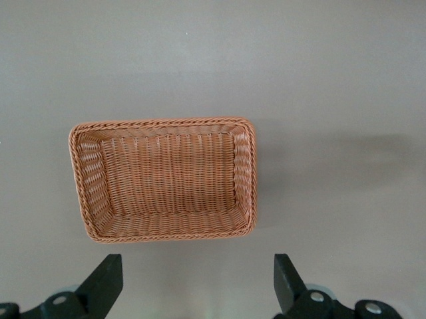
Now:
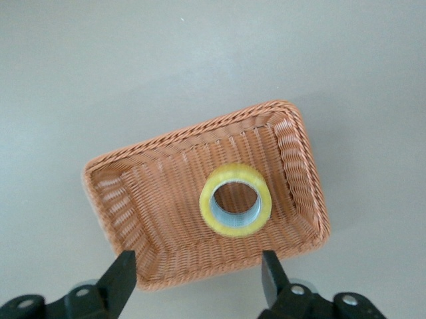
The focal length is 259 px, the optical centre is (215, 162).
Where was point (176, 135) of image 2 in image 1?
[158, 122]
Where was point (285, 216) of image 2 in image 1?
[225, 206]
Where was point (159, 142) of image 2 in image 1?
[142, 124]
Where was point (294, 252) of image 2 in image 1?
[225, 234]
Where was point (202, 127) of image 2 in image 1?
[180, 122]
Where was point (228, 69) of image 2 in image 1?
[211, 82]
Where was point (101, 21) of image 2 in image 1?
[119, 12]
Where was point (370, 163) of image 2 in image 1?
[296, 181]
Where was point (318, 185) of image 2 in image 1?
[255, 187]
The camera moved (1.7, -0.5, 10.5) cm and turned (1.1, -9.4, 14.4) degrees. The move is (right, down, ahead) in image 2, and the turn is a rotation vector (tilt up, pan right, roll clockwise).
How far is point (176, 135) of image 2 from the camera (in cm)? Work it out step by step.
In image 1: (158, 122)
Lens distortion: small
Corrected for the turn = (158, 122) rotated by (-1.1, 9.4, -14.4) degrees = (194, 138)
Shift in x = 194 − 176 = 18 px
Pixels from centre = 194 − 215 = -21 px
Depth = (focal length × move right − pixels from centre × move ahead) / shift = (259 × 1.7 − (-21) × 10.5) / 18 = (440.3 − (-220.5)) / 18 = 660.8 / 18 = 36.7 cm
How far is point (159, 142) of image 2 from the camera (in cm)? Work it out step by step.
In image 1: (142, 124)
Lens distortion: small
Corrected for the turn = (142, 124) rotated by (-1.1, 9.4, -14.4) degrees = (180, 144)
Shift in x = 180 − 159 = 21 px
Pixels from centre = 180 − 215 = -35 px
Depth = (focal length × move right − pixels from centre × move ahead) / shift = (259 × 1.7 − (-35) × 10.5) / 21 = (440.3 − (-367.5)) / 21 = 807.8 / 21 = 38.5 cm
